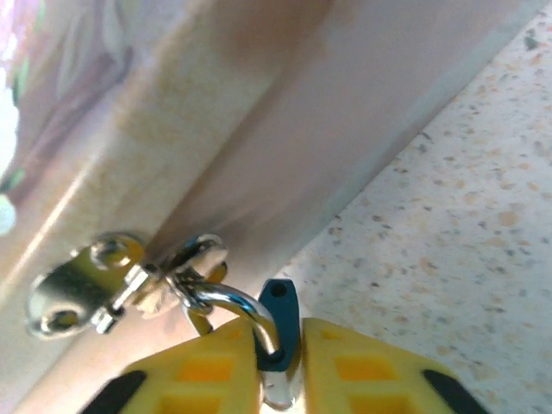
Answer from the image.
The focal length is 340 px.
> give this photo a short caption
gripper at a box's metal latch
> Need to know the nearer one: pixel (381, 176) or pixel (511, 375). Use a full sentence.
Between pixel (381, 176) and pixel (511, 375), the one more in the foreground is pixel (511, 375).
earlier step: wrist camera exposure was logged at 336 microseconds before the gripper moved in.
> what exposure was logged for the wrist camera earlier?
it was logged at 336 microseconds.
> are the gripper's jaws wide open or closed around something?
closed around something
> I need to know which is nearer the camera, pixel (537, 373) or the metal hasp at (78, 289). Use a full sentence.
Depth-wise, of pixel (537, 373) and the metal hasp at (78, 289), the nearer is the metal hasp at (78, 289).
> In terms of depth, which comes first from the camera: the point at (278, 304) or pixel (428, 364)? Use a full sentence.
Depth-wise, of the point at (278, 304) and pixel (428, 364), the nearer is pixel (428, 364).
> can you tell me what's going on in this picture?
a yellow gripper is holding a small dark piece with a hole in it, right by shiny metal hardware on the side of a pale box that sits on a speckled surface.
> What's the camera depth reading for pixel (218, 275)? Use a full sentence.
Looking through the camera, pixel (218, 275) is about 3.4 in away.
